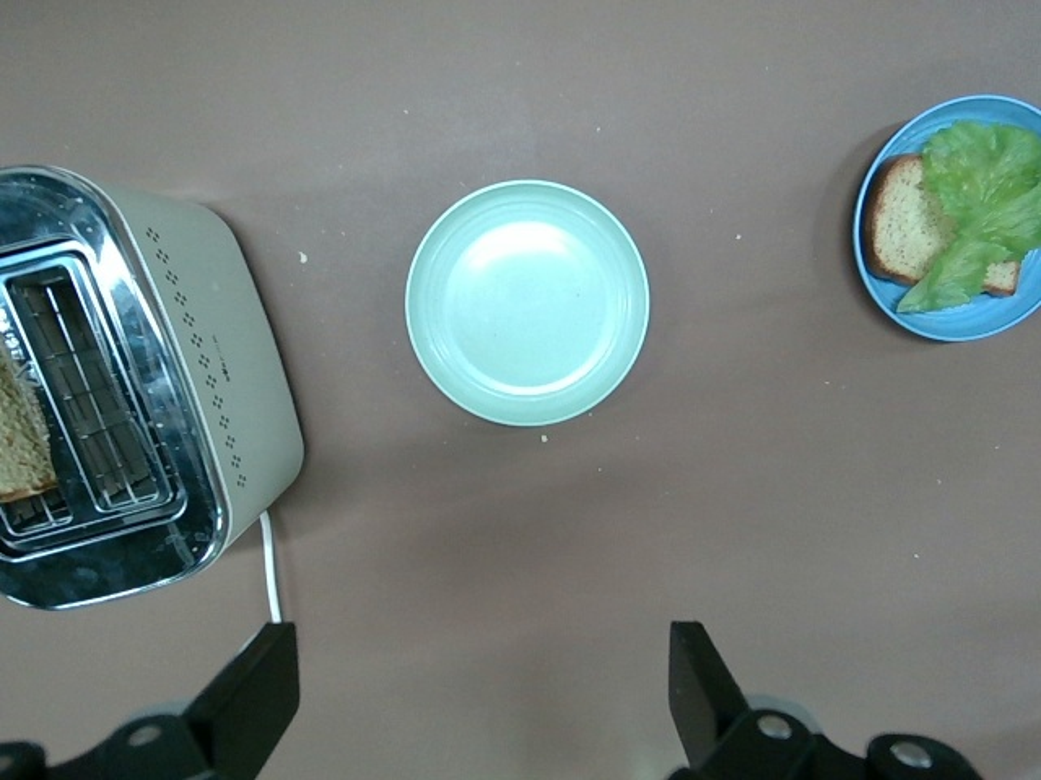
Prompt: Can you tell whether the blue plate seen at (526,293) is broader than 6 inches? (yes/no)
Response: Yes

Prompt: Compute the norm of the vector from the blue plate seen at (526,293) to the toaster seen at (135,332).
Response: 11.3 inches

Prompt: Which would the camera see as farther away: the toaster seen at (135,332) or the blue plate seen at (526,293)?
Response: The blue plate

